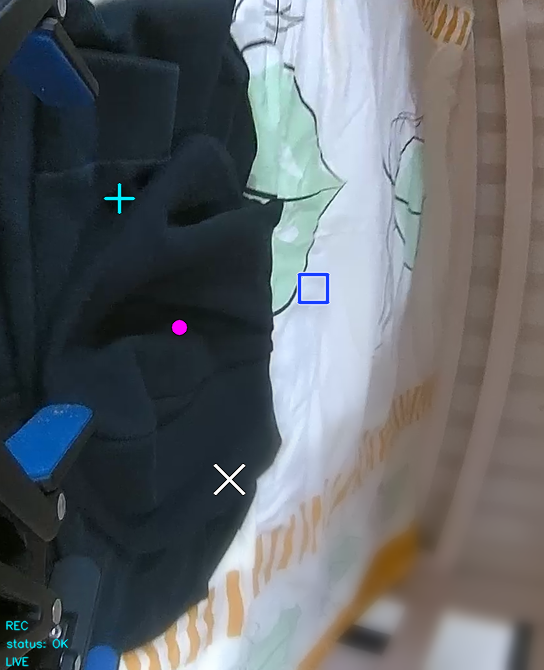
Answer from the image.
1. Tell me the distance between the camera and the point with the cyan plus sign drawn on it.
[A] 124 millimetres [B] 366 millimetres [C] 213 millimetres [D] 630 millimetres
C
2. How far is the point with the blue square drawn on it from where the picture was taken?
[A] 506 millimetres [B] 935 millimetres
A
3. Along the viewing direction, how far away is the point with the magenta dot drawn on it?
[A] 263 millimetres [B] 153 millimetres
A
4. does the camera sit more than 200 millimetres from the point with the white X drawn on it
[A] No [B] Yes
B
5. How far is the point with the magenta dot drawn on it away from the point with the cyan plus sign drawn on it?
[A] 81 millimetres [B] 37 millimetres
A
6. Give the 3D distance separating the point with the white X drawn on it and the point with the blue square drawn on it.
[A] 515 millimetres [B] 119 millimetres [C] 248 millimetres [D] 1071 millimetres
C
